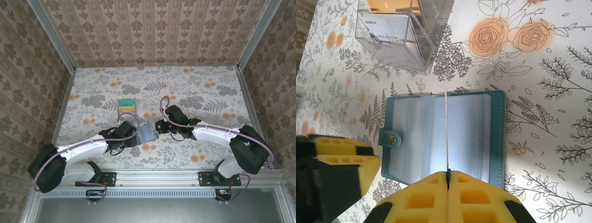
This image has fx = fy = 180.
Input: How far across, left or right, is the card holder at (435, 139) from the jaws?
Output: left 1.1cm
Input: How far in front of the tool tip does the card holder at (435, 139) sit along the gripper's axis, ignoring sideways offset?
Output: 8.6cm
